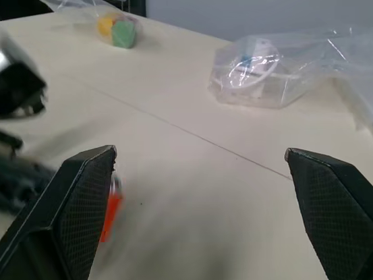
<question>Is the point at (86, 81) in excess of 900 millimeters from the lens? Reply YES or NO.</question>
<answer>NO</answer>
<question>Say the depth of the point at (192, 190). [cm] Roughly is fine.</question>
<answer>The point at (192, 190) lies at roughly 26 centimeters from the camera.</answer>
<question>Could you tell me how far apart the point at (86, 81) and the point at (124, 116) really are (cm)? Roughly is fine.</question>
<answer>The estimated distance from the point at (124, 116) to the point at (86, 81) is 13 centimeters.</answer>
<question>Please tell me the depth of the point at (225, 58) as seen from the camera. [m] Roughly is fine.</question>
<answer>From the viewpoint of this photo, the point at (225, 58) is 0.47 meters away.</answer>
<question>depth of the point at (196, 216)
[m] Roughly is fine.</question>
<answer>In camera coordinates, the point at (196, 216) has a depth of 0.23 meters.</answer>
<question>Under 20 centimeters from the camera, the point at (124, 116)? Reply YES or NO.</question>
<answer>NO</answer>
